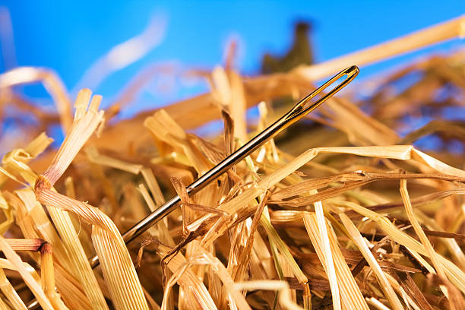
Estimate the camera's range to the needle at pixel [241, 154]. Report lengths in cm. In this image, the depth of the needle at pixel [241, 154] is roughly 8.9 cm.
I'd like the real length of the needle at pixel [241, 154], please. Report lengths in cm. The longest side of the needle at pixel [241, 154] is approximately 5.2 cm.
